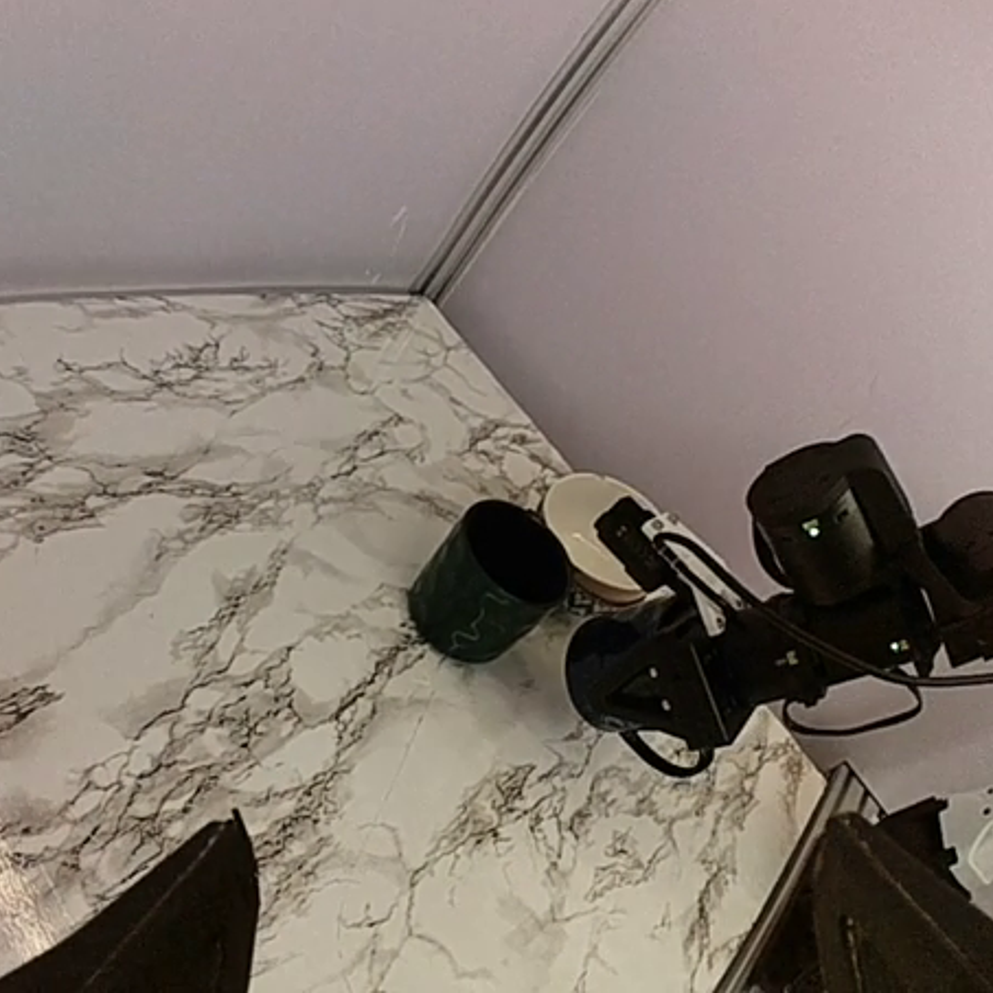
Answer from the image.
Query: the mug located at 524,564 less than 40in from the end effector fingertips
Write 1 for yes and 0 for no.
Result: 1
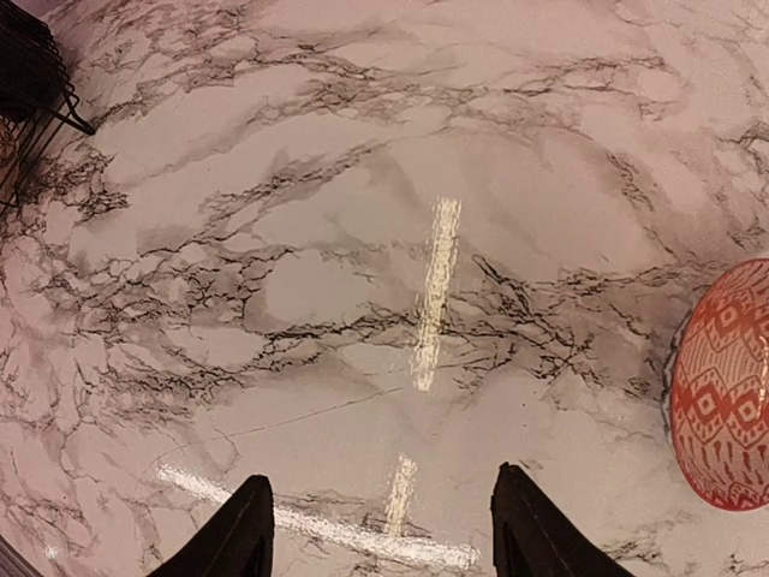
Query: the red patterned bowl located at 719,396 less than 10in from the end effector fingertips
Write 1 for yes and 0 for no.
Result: 1
